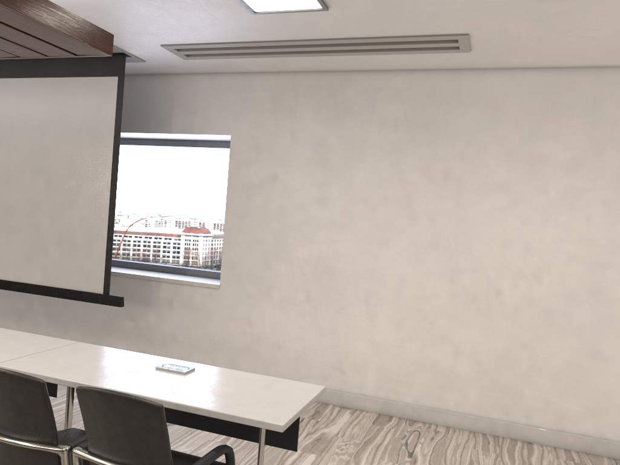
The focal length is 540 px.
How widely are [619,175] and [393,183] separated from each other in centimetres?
170

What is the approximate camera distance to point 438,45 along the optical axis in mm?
3838

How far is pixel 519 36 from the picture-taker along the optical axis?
3.59m

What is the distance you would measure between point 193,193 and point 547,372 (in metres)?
3.75

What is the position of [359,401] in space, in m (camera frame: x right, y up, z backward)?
(0.43, -1.46, -4.63)

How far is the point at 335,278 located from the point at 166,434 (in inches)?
116

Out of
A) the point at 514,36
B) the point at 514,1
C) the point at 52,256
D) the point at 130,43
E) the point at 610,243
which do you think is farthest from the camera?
the point at 52,256

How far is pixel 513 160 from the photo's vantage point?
4273 mm

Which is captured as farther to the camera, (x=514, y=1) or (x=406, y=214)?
(x=406, y=214)

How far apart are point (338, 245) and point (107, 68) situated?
2581 millimetres

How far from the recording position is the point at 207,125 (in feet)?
16.9

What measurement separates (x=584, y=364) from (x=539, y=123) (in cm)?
190

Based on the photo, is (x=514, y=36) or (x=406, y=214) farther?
(x=406, y=214)

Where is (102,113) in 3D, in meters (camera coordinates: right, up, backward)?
(-1.84, 1.06, -4.77)

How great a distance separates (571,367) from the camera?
4131mm

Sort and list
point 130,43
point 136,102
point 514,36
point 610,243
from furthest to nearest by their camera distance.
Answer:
point 136,102
point 130,43
point 610,243
point 514,36

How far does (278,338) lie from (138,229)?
6.98 feet

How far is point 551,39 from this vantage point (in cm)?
360

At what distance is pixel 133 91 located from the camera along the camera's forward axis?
17.8 ft

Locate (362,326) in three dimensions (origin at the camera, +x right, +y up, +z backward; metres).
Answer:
(0.45, -0.81, -4.66)

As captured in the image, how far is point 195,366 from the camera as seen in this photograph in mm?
2821

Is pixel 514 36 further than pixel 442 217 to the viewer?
No

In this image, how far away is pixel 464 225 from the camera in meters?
4.39
